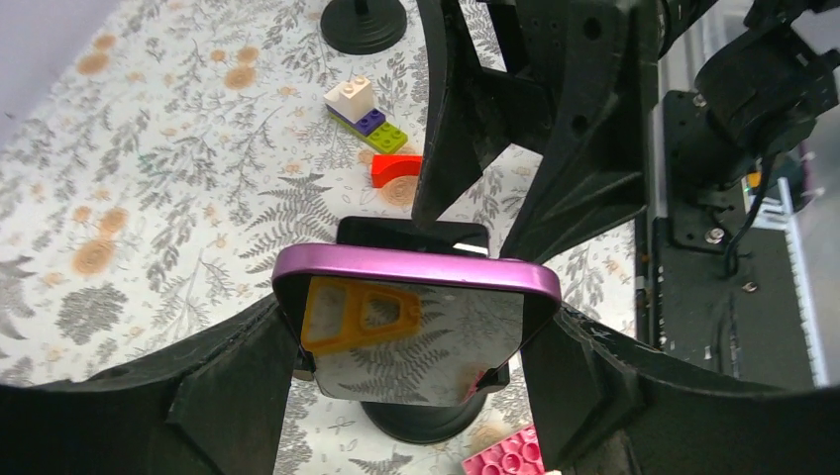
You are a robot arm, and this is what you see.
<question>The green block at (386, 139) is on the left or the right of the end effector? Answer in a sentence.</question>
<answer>I'd say left.</answer>
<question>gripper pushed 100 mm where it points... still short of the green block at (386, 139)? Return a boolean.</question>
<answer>True</answer>
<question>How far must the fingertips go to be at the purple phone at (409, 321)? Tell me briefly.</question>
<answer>roughly 36 mm</answer>
